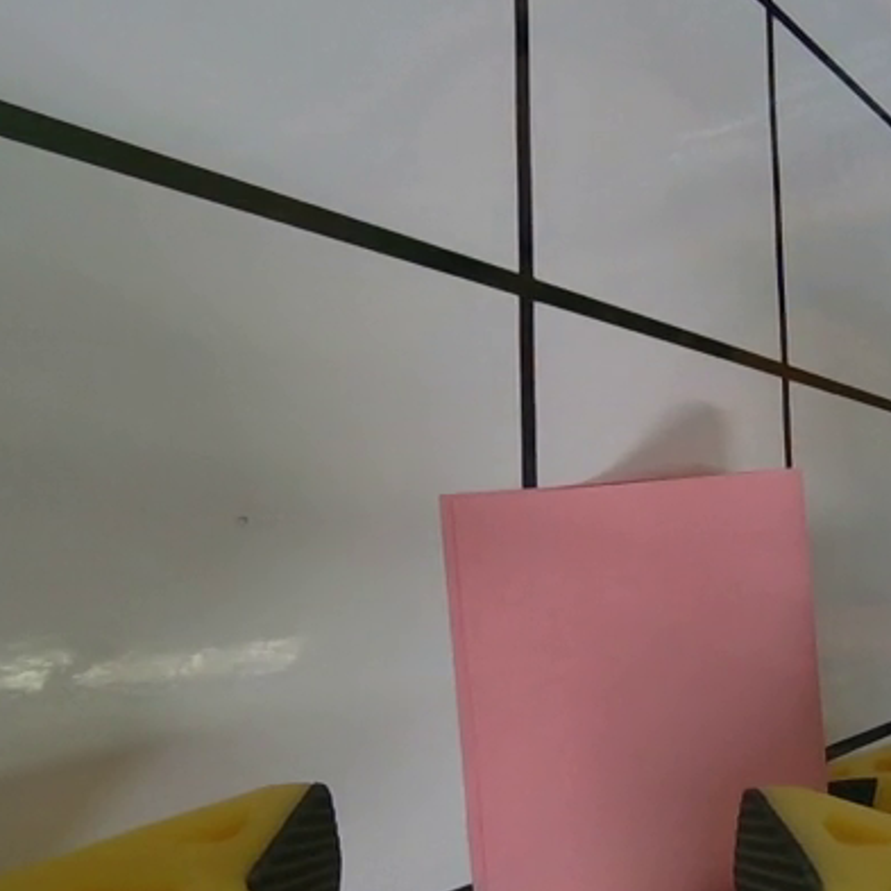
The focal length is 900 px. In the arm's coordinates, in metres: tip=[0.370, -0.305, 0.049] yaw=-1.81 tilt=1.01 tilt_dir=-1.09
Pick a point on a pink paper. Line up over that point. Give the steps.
Pink paper: at (635, 635)
Where the gripper would land: (311, 782)
Offset right in the picture ≈ 0.069 m
Offset up in the picture ≈ 0.019 m
Picture right, in the arm's axes = (cos(yaw), sin(yaw)) = (cos(-1.81), sin(-1.81)) = (-0.237, -0.972)
Picture up, in the arm's axes = (-sin(yaw), cos(yaw)) = (0.972, -0.237)
Move = offset right · picture right + offset up · picture up = 0.069 · (-0.237, -0.972) + 0.019 · (0.972, -0.237) = (0.002, -0.072) m
New position = tip + move = (0.370, -0.305) + (0.002, -0.072) = (0.372, -0.377) m
Length of the move = √(0.002² + (-0.072)²) = 0.072 m
Lined up to begin with (within 0.02 m)? 0.072 ≥ 0.02, so no
